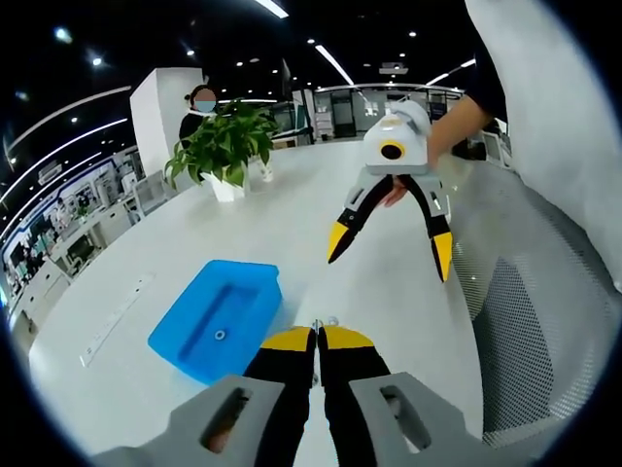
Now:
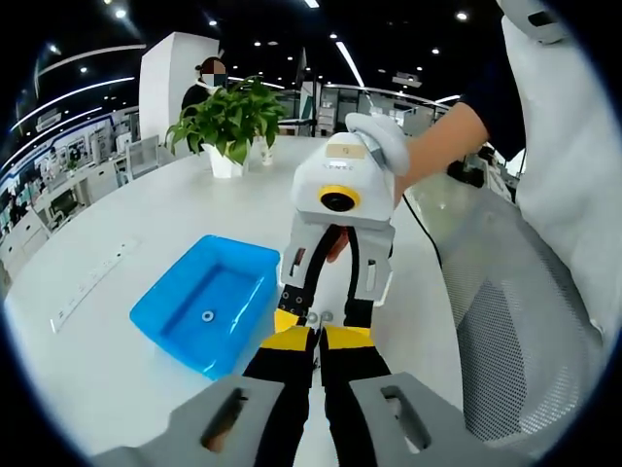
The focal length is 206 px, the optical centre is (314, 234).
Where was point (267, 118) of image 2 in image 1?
[256, 137]
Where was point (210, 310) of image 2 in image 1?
[222, 329]
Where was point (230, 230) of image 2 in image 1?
[237, 251]
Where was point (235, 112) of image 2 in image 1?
[224, 137]
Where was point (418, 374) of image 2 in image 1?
[431, 370]
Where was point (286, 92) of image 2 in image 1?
[280, 105]
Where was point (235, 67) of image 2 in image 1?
[224, 90]
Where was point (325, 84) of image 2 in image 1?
[315, 89]
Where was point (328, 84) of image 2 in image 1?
[318, 89]
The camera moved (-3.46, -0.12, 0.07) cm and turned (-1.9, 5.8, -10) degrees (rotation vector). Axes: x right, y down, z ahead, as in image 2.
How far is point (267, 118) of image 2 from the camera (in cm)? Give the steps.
Same point in image 1: (256, 137)
Lens distortion: too large to triangulate
Depth ≈ 52.1 cm
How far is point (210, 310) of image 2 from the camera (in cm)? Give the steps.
Same point in image 1: (222, 329)
Lens distortion: too large to triangulate
Depth ≈ 21.7 cm
